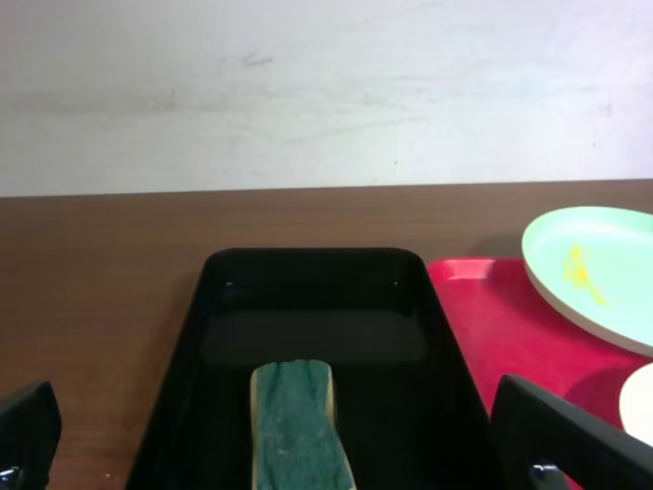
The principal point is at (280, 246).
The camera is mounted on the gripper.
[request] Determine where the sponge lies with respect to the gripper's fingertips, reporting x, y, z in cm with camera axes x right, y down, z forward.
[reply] 1.2, 7.8, 13.7
